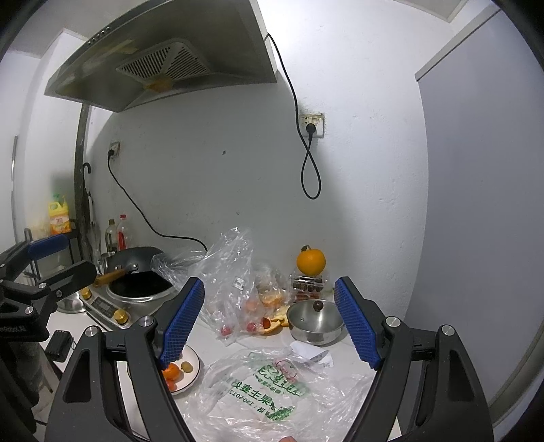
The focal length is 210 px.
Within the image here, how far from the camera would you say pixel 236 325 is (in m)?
0.513

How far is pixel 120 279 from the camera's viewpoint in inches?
22.15

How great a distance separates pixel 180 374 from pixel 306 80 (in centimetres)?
101.6

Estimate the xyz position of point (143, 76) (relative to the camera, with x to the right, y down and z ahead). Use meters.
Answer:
(-0.484, -0.562, 0.550)

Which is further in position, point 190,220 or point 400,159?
point 190,220

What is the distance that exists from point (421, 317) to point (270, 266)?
1.838ft

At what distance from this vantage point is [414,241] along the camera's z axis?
69.5 cm

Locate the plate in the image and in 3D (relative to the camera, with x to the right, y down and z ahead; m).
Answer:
[192,374], at (-0.170, 0.335, 0.349)

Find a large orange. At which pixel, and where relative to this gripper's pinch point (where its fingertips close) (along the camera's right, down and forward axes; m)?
(310, 261), offset (0.131, 0.088, 0.515)

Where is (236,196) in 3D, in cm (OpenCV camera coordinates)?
(-12.4, -9.9, 78.8)

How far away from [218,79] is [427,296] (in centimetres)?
106.9

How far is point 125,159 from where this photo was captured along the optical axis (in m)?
0.853

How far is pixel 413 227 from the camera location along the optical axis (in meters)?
0.689

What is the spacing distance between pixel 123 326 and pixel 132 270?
0.244 metres

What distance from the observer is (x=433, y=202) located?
0.451 metres

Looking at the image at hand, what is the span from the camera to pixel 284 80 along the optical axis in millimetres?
689

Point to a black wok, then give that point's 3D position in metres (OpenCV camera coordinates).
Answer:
(139, 275), at (-0.443, 0.183, 0.601)

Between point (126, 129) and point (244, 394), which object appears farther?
point (126, 129)

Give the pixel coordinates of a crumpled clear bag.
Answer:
(234,282)

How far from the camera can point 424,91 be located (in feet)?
1.312

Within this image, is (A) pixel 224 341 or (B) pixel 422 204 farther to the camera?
(B) pixel 422 204
